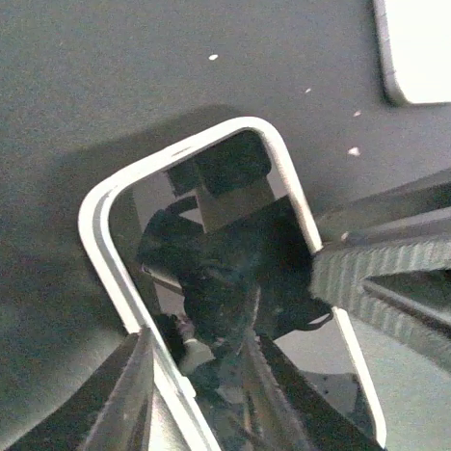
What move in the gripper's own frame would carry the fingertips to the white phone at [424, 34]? Go 0.112 m to the right, 0.075 m up and 0.139 m forward.
